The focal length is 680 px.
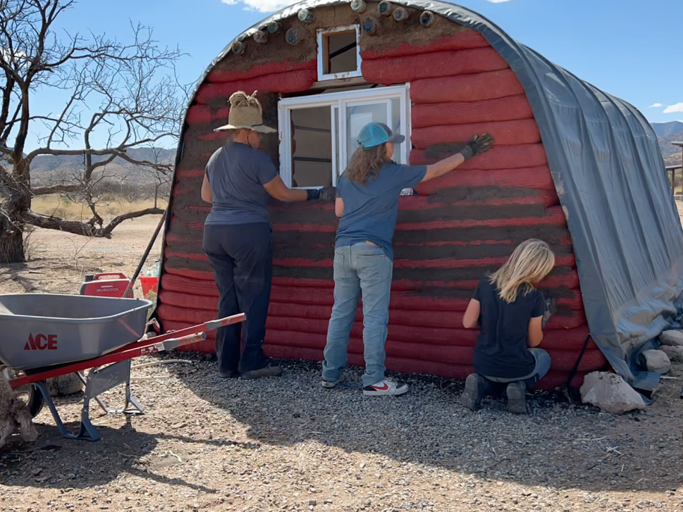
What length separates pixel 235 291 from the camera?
540 cm

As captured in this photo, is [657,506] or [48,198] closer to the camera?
[657,506]

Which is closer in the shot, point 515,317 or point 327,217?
point 515,317

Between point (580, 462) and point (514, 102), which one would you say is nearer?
point (580, 462)

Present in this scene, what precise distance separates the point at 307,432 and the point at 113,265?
1049 cm

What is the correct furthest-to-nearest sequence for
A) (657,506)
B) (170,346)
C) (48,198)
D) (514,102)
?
(48,198) > (514,102) > (170,346) > (657,506)

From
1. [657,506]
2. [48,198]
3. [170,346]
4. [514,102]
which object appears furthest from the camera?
[48,198]

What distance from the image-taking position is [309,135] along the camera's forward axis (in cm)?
780

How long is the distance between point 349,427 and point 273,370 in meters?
1.27

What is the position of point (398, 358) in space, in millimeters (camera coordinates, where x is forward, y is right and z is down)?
(5632, 466, 844)

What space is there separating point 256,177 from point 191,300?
5.73ft

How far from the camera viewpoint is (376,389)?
4.94 meters

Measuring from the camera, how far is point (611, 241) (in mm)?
5846

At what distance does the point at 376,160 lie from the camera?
480 cm

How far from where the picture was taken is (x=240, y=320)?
423 centimetres

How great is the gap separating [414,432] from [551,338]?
1.41 m

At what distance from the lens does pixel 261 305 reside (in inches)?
209

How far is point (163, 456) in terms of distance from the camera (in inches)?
156

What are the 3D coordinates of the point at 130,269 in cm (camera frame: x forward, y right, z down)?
(1292, -405, 26)

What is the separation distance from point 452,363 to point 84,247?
48.4 ft

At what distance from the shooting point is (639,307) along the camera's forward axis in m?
6.08

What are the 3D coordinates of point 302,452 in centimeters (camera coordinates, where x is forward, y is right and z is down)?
(400, -23, 115)

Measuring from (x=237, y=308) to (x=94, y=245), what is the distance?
14.6 m
